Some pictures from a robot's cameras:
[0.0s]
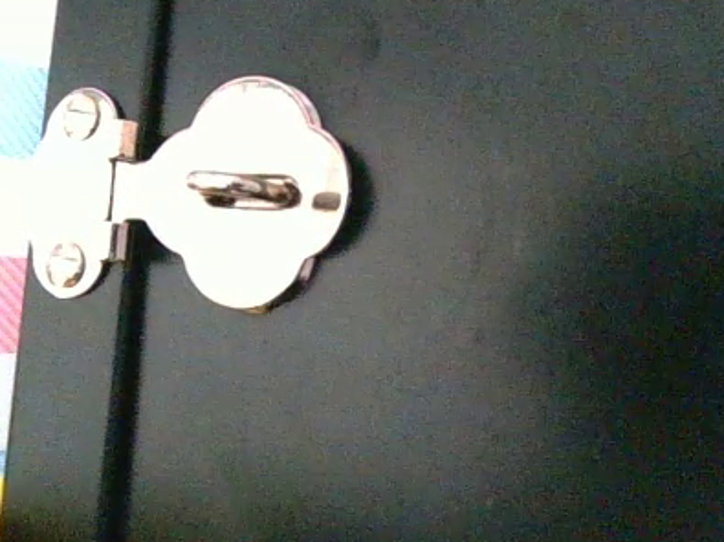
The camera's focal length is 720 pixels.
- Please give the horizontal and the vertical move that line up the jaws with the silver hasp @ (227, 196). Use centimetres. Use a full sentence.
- The lateral and vertical move bringing the gripper in line with the silver hasp @ (227, 196) is 1.6 centimeters to the left and 4.2 centimeters up.
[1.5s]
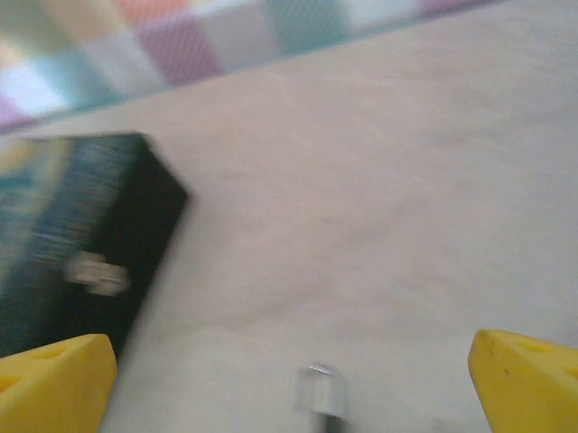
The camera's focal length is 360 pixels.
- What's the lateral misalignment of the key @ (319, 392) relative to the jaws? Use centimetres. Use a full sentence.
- Measured left/right from the fingertips, the key @ (319, 392) sits 2.0 centimeters to the right.
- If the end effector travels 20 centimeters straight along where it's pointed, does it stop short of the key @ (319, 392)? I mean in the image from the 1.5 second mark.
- No.
